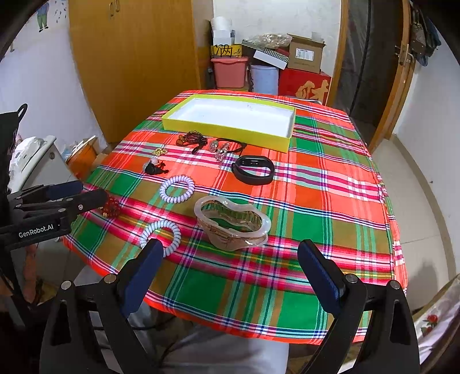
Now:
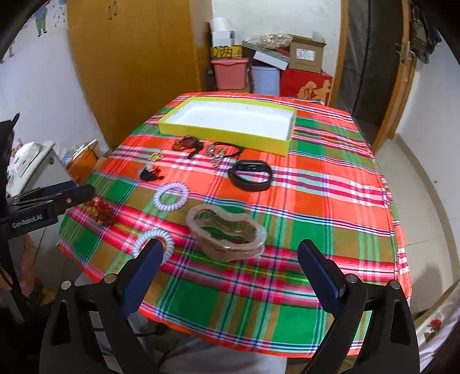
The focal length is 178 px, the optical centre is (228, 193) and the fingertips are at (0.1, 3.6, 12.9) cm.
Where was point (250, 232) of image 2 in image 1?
[255, 221]
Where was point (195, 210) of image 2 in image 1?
[202, 201]
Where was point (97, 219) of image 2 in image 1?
[102, 211]
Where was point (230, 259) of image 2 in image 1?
[236, 248]
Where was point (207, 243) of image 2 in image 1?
[214, 232]
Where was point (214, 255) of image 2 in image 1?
[221, 245]
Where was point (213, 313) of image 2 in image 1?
[220, 300]
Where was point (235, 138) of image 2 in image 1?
[237, 134]
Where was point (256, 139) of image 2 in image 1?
[257, 135]
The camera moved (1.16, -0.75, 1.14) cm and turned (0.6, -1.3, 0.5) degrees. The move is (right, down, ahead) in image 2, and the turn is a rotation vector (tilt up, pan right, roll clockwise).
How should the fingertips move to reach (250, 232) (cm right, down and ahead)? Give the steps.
Same point in image 1: (255, 221)
Lens distortion: small
Without the rotation = (255, 221) rotated by (-0.6, 1.3, -0.5) degrees = (259, 223)
Disparity in x = 259 - 250 = 9 px, too small to triangulate
Depth by eye: about 18.9 cm
Right of the camera = (x - centre x) * depth / focal length = (250 - 228) * 18.9 / 178 = 2.3 cm
Down from the camera = (y - centre y) * depth / focal length = (232 - 193) * 18.9 / 178 = 4.1 cm
Offset = (right, down, depth) - fingertips = (2.3, 4.1, 18.9) - (0.1, 3.6, 12.9) = (2.2, 0.5, 6.0) cm
Is that point where the fingertips would close? no
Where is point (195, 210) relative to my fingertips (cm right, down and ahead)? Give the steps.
Same point in image 1: (202, 201)
Lens distortion: small
Without the rotation = (202, 201) rotated by (-0.6, 1.3, -0.5) degrees = (206, 203)
Disparity in x = 206 - 195 = 11 px
Pixels from centre = 206 - 228 = -22 px
Depth = (focal length * move right - pixels from centre * move ahead) / disparity = (178 * 1.16 - (-22) * 1.14) / 11 = (206.48 - (-25.08)) / 11 = 231.56 / 11 = 21.1 cm
Right of the camera = (x - centre x) * depth / focal length = (195 - 228) * 21.1 / 178 = -3.9 cm
Down from the camera = (y - centre y) * depth / focal length = (210 - 193) * 21.1 / 178 = 2.0 cm
Offset = (right, down, depth) - fingertips = (-3.9, 2.0, 21.1) - (0.1, 3.6, 12.9) = (-4.0, -1.6, 8.2) cm
Is that point where the fingertips would close? no
